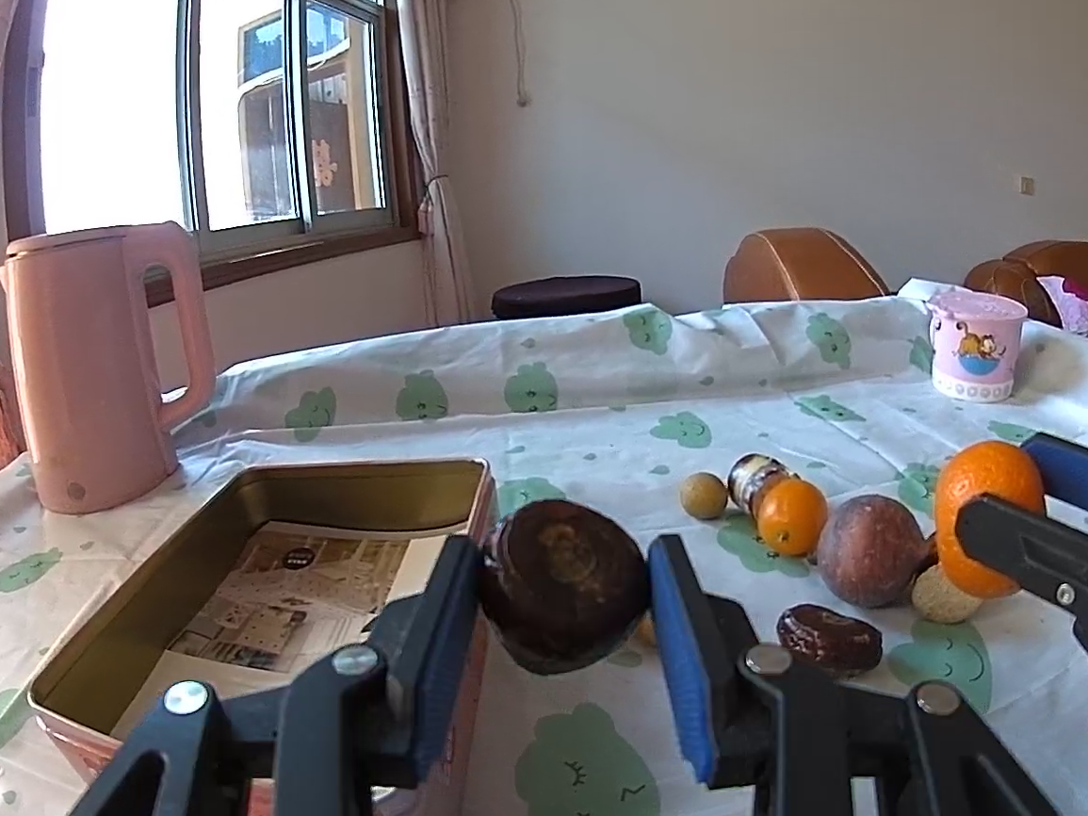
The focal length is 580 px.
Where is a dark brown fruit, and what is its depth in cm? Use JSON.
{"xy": [562, 586], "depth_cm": 10.9}
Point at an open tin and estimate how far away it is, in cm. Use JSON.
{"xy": [108, 647], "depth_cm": 16.4}
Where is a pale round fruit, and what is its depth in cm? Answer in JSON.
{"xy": [706, 492], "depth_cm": 30.1}
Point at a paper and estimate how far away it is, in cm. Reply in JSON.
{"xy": [306, 591], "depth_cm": 25.8}
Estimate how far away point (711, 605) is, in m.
0.096
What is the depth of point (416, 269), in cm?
238.8
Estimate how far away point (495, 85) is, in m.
2.416
